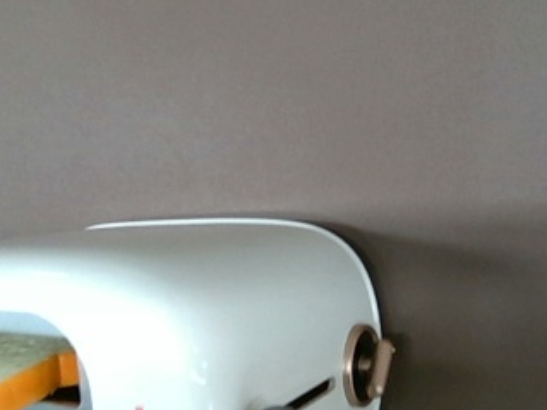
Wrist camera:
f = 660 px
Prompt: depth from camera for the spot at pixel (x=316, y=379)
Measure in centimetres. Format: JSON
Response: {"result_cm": 26.8}

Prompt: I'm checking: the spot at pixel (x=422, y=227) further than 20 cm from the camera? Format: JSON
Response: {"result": true}

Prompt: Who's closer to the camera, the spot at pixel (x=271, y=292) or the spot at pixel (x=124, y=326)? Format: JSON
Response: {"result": "spot at pixel (x=124, y=326)"}

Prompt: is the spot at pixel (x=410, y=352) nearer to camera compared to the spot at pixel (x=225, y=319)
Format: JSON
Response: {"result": false}

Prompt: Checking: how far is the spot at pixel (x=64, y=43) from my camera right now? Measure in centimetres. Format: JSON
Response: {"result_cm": 45.0}

